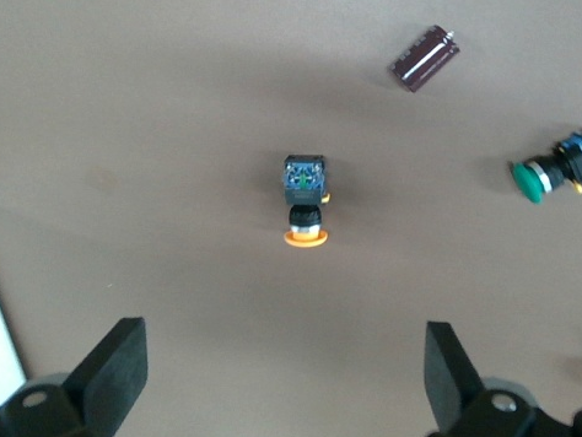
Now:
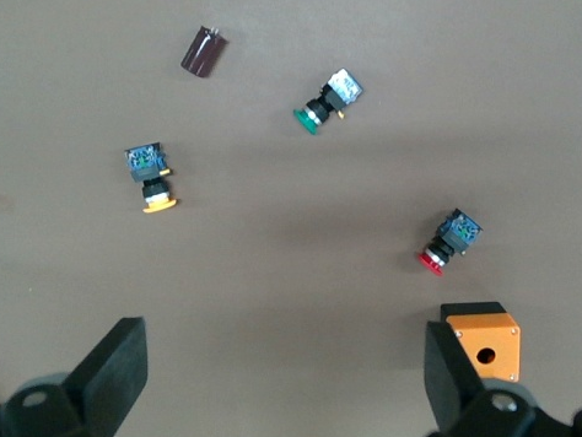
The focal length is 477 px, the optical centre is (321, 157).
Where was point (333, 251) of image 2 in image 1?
[495, 335]
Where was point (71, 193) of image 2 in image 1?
[193, 188]
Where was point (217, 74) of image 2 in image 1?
[429, 90]
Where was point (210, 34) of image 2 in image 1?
[447, 41]
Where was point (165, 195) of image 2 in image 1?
[317, 229]
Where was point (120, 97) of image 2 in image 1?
[292, 87]
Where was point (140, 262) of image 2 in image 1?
[255, 289]
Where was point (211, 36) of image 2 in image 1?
[447, 43]
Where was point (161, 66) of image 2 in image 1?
[358, 61]
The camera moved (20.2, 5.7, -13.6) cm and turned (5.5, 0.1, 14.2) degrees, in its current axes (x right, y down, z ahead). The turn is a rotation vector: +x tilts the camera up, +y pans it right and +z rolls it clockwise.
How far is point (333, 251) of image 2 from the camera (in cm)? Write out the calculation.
Match in image 1: (495, 335)
Lens distortion: small
Corrected for the turn = (495, 335) rotated by (-5.5, -0.1, -14.2) degrees = (546, 338)
Disparity in x = 546 − 333 = 213 px
Pixels from centre = 546 − 321 = 225 px
Depth = (focal length × move right − pixels from centre × move ahead) / disparity = (477 × 20.2 − 225 × (-13.6)) / 213 = (9635.4 − (-3060)) / 213 = 12695.4 / 213 = 59.6 cm
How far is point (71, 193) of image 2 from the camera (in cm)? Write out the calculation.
Match in image 1: (193, 188)
Lens distortion: small
Corrected for the turn = (193, 188) rotated by (-5.5, -0.1, -14.2) degrees = (208, 265)
Disparity in x = 208 − 71 = 137 px
Pixels from centre = 208 − 321 = -113 px
Depth = (focal length × move right − pixels from centre × move ahead) / disparity = (477 × 20.2 − (-113) × (-13.6)) / 137 = (9635.4 − 1536.8) / 137 = 8098.6 / 137 = 59.1 cm
